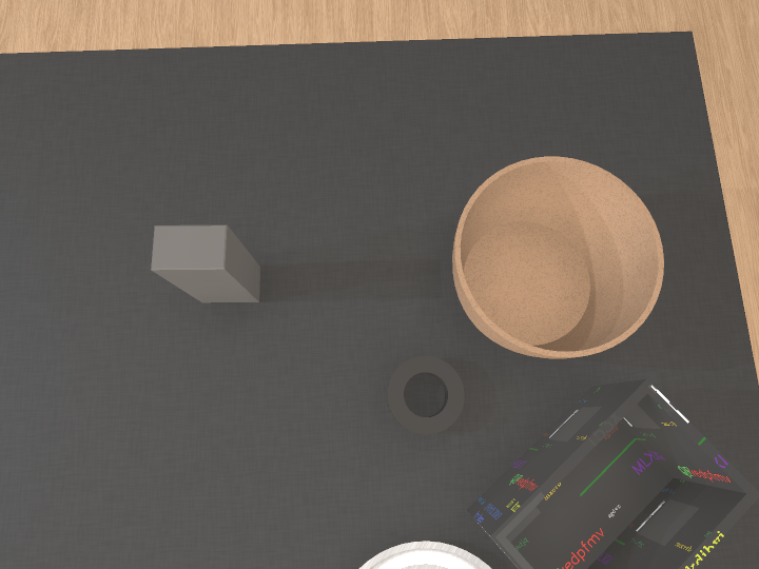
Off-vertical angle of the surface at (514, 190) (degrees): 9
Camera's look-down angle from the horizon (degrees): 77
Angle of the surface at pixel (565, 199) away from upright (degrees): 10
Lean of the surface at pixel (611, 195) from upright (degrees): 4
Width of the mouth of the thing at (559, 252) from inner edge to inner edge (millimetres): 126
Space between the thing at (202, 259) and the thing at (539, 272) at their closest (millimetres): 141
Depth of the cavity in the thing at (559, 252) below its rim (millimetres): 81
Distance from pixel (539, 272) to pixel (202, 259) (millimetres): 252
